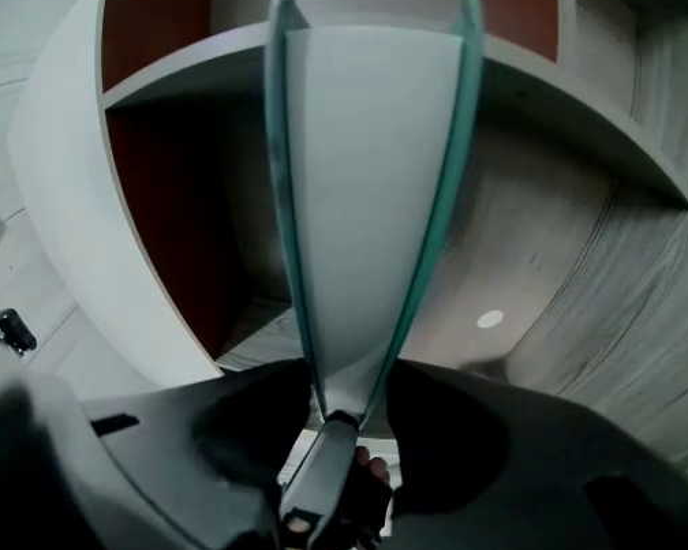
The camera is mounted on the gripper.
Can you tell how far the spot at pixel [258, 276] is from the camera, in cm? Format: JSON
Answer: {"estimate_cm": 32}
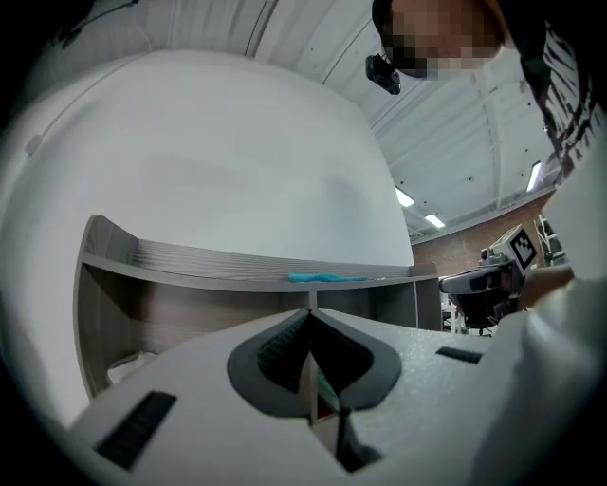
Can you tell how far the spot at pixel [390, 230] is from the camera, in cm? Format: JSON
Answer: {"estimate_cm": 56}
